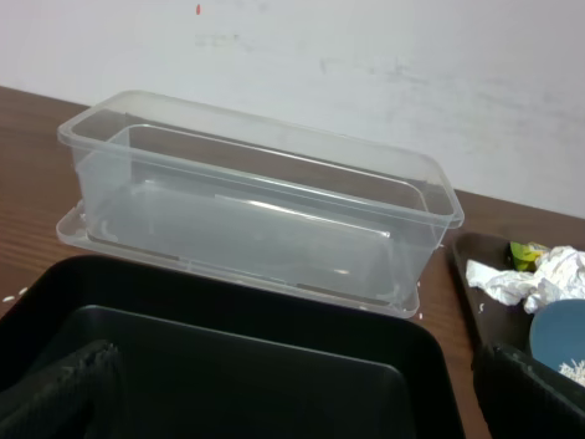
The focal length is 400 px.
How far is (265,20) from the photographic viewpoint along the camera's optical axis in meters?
0.523

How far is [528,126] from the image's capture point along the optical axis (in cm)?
55.8

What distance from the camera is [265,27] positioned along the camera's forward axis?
52.9 cm

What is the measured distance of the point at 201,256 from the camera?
35.6 centimetres

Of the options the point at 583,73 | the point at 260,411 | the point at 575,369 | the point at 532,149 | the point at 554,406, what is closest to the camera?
the point at 554,406

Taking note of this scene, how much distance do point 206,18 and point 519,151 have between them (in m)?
0.475

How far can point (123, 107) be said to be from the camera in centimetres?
38.8

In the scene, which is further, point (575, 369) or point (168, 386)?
point (575, 369)

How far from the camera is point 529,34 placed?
1.640 feet

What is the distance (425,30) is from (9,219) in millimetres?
509

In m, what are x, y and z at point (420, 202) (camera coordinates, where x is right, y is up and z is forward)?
(0.120, 0.016, 0.378)

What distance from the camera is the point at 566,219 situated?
23.61 inches

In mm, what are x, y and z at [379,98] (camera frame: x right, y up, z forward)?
(121, 168, 559)

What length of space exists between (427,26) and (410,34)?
2.2 cm

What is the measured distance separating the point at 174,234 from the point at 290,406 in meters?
0.173

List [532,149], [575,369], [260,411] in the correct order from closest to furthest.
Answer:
1. [260,411]
2. [575,369]
3. [532,149]

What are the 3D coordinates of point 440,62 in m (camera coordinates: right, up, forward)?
(0.195, 0.207, 0.528)

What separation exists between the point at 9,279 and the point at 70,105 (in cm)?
38.0

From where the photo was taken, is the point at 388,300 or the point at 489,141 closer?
the point at 388,300

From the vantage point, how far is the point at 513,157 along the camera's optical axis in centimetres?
58.4

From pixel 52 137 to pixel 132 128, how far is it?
17.3cm

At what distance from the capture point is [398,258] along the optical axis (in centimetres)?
33.5
